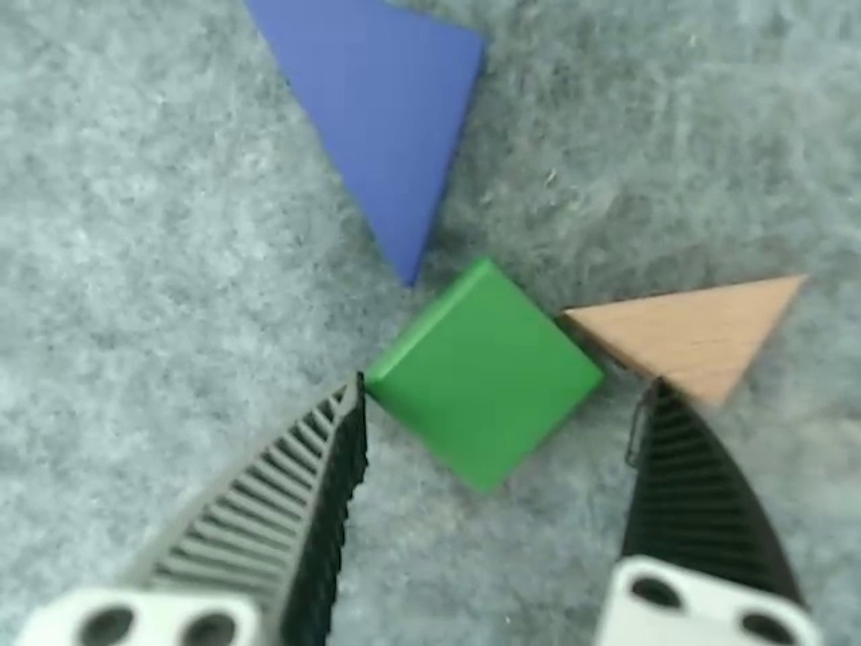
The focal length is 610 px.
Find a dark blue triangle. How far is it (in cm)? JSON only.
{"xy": [381, 74], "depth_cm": 10.7}
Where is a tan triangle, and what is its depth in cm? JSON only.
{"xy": [697, 339], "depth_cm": 12.0}
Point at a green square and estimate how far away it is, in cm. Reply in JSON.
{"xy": [482, 376], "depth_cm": 11.9}
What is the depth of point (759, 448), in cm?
13.5
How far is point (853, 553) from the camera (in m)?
0.142
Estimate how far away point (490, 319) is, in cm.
11.7
